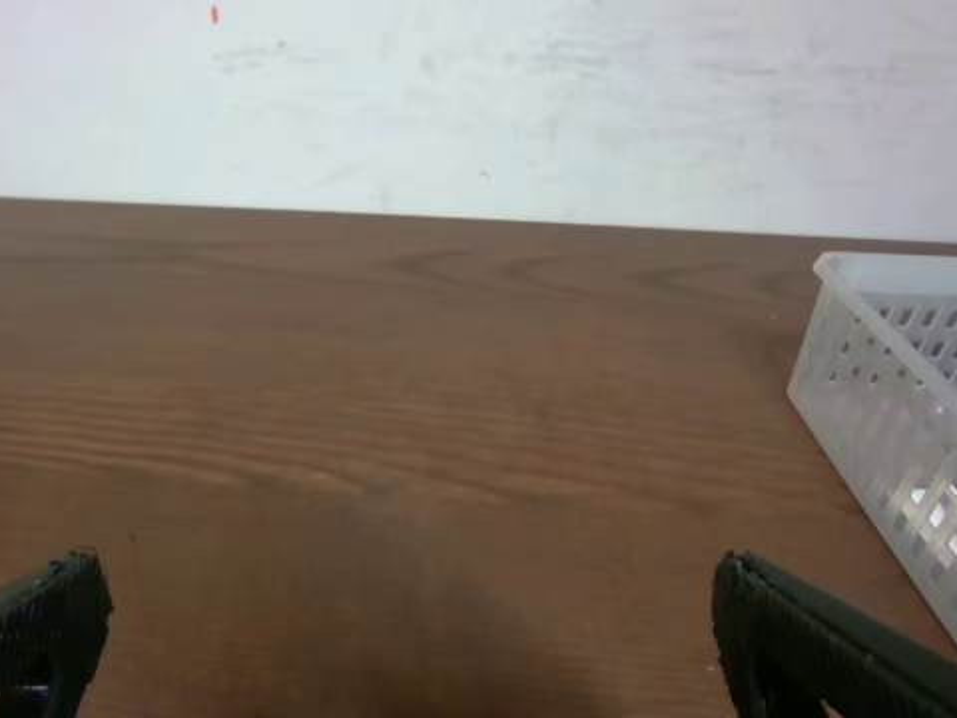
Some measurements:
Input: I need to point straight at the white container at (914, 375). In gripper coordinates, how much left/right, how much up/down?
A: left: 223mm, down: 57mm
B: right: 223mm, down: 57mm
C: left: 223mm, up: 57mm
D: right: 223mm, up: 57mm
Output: B
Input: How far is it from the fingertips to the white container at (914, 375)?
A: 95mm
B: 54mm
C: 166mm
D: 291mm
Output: D
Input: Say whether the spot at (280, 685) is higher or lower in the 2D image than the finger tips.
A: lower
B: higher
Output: A
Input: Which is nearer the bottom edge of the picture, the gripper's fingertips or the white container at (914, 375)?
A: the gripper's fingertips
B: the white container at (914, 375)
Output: A
